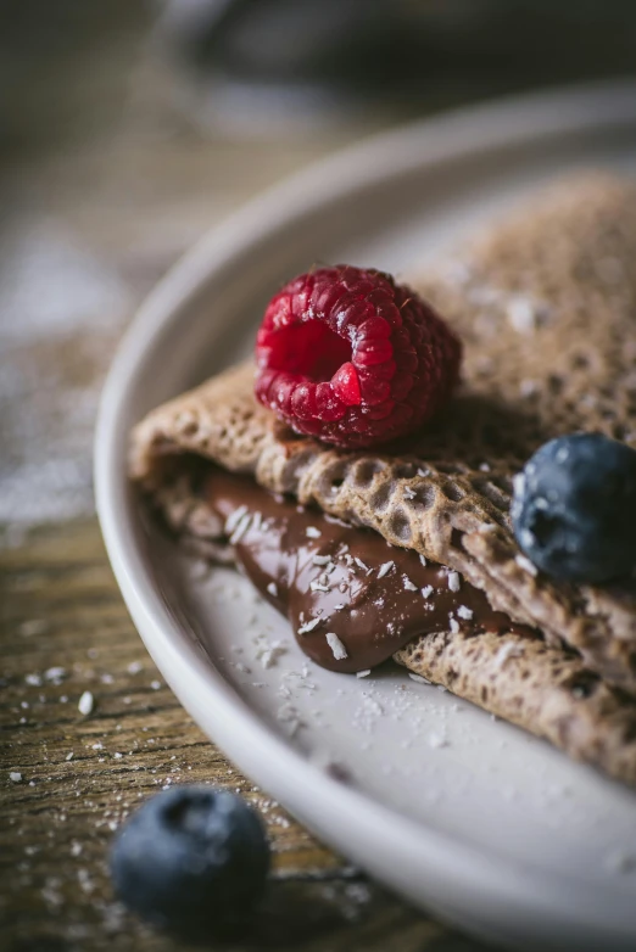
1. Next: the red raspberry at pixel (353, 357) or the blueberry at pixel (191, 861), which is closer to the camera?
the blueberry
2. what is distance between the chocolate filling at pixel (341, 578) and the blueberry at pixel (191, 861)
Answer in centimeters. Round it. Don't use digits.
four centimetres
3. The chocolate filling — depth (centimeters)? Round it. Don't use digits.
fifteen centimetres
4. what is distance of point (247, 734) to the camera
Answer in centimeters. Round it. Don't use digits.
thirteen centimetres
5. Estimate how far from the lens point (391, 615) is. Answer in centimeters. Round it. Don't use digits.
fifteen centimetres
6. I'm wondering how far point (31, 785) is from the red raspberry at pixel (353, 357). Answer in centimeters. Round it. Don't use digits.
five centimetres
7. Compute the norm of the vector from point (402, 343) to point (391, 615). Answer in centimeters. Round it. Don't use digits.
three centimetres
